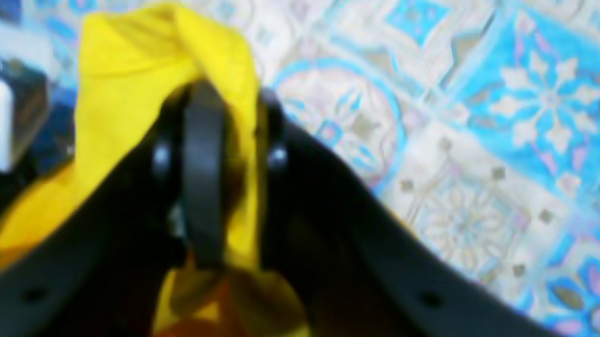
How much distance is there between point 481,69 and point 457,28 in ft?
0.091

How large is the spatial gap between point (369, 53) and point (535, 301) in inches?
6.47

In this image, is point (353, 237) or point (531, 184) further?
point (531, 184)

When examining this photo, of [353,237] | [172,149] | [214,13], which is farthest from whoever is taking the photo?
[214,13]

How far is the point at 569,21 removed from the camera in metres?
0.279

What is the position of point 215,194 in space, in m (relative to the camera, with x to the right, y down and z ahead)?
(-0.018, 0.006, 0.092)

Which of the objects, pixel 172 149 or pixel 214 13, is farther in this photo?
pixel 214 13

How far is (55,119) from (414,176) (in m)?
0.206

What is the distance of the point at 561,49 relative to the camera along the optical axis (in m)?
0.277

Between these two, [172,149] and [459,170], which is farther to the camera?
[459,170]

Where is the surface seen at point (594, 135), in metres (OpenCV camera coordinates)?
(0.166, -0.020, 0.277)

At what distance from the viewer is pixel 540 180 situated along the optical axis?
10.70 inches

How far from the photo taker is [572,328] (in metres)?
0.266

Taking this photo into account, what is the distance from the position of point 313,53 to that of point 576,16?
16.0cm

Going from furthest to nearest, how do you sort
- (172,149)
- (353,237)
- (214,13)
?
(214,13)
(172,149)
(353,237)

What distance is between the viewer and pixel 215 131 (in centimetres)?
9.3

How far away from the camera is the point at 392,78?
0.847 feet

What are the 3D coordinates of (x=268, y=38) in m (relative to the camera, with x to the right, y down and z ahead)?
(-0.019, -0.075, 0.245)

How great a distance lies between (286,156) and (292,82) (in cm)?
16.3

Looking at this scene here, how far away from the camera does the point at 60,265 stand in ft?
0.196

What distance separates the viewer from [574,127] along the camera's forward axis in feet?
0.904

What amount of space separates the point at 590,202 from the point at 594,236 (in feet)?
0.062

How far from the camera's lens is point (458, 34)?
26.6 centimetres
